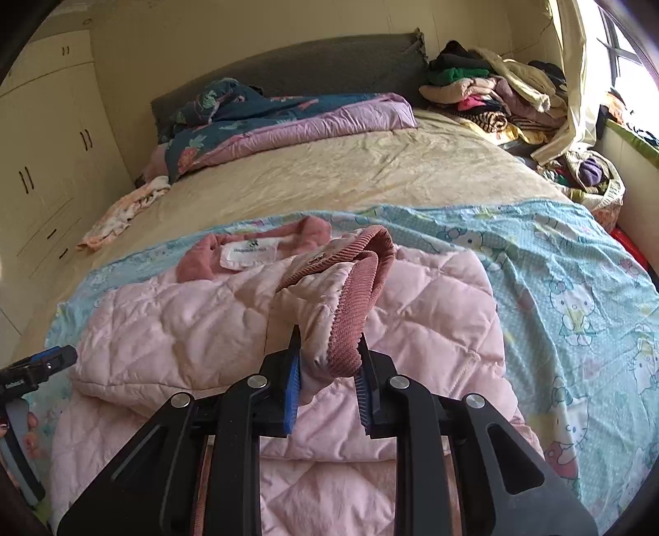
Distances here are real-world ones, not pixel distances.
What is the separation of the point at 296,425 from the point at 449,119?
1.343 metres

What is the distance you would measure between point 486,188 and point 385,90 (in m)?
1.389

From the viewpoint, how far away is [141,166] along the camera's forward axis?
1892 mm

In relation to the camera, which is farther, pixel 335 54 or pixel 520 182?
pixel 335 54

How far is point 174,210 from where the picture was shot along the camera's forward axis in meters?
0.701

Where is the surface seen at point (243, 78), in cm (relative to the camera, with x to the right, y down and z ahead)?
(-60.2, -136.6, 134.2)

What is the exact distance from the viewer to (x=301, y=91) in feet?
4.638

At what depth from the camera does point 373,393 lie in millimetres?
73

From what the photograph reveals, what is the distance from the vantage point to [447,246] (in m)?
0.320

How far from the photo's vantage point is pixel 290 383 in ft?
0.252

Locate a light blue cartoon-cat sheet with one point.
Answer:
(577, 280)

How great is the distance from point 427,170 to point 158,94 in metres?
2.336

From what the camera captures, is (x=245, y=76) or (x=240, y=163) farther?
(x=245, y=76)

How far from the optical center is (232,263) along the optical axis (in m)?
0.346

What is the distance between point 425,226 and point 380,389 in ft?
1.124

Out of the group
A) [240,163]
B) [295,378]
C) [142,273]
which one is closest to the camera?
[295,378]

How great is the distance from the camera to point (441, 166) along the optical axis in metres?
0.564

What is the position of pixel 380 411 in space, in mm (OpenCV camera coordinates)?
(16, 42, 66)
